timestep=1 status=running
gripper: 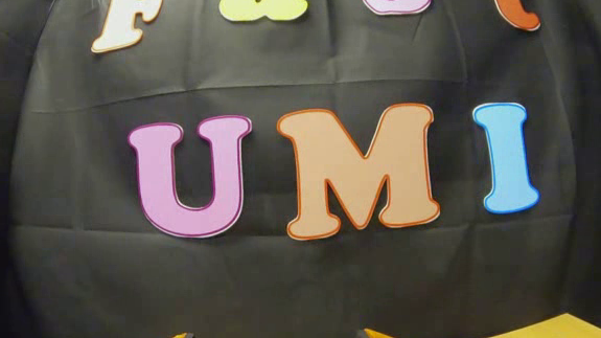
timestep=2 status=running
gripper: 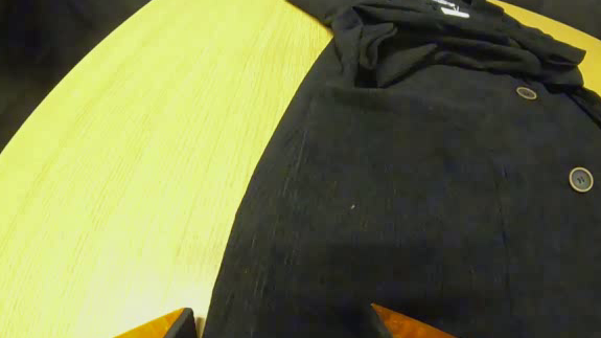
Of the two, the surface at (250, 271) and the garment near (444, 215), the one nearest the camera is the surface at (250, 271).
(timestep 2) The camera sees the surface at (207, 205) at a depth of 7 inches.
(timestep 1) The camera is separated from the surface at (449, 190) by 26 inches.
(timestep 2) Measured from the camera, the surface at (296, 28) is 13 inches away.
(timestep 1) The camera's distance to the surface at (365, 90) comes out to 28 inches.
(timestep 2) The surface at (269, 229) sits 6 inches from the camera.
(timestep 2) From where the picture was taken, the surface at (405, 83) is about 10 inches away.
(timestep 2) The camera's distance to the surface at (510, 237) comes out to 6 inches.
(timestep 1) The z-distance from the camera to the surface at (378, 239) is 26 inches.
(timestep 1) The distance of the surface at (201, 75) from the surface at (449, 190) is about 25 inches.
